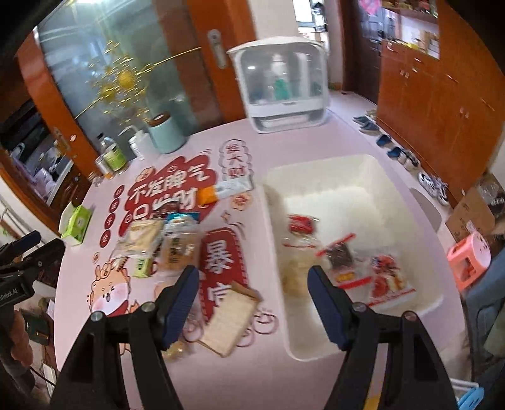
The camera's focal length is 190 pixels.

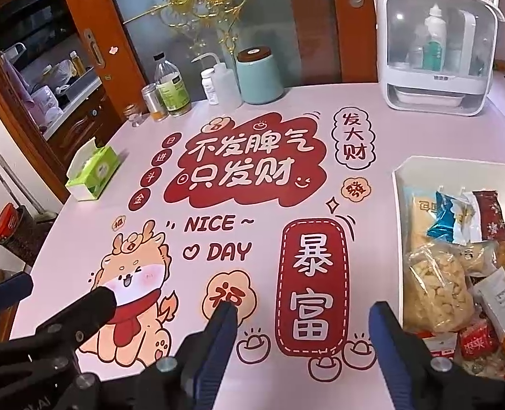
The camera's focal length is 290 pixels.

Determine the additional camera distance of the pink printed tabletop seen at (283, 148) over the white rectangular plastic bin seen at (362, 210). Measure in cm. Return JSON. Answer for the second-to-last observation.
{"estimate_cm": 16}
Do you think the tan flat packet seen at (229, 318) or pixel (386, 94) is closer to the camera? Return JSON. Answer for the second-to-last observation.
{"estimate": "tan flat packet seen at (229, 318)"}
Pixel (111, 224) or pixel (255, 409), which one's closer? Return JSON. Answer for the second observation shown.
{"estimate": "pixel (255, 409)"}
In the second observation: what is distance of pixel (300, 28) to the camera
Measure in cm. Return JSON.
{"estimate_cm": 67}
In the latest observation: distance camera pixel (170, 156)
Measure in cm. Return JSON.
{"estimate_cm": 67}
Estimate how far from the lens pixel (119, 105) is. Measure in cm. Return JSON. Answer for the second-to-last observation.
{"estimate_cm": 52}
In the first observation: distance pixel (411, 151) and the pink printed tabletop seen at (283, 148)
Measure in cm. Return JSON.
{"estimate_cm": 164}
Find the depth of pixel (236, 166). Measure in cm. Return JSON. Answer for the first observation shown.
{"estimate_cm": 51}
